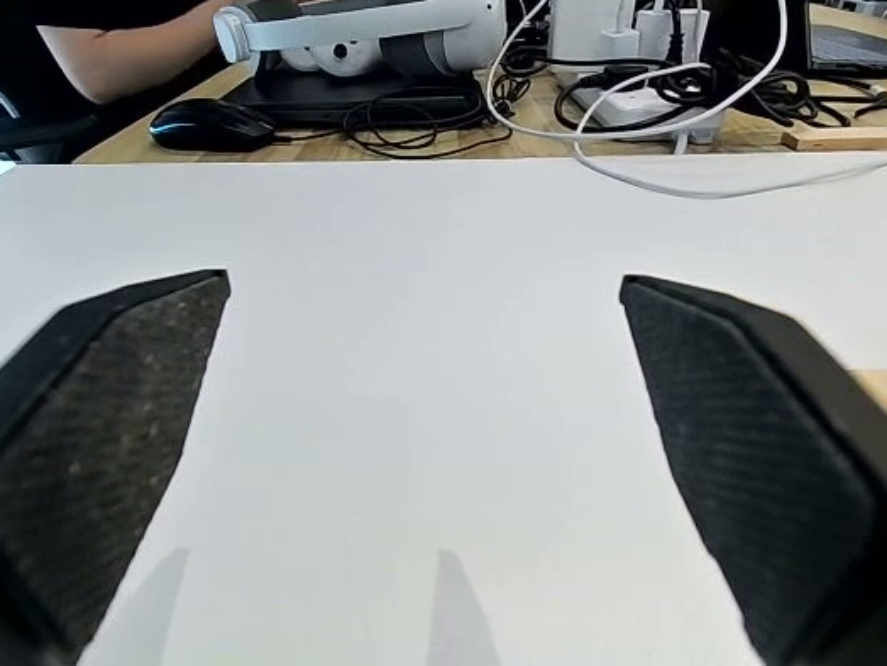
<question>Would denying that the mouse is to the right of the white headset be a mistake?</question>
<answer>no</answer>
<question>In a frame centered on the mouse with image x pointing right, is the x coordinate of the white headset positive or negative?</question>
<answer>positive</answer>
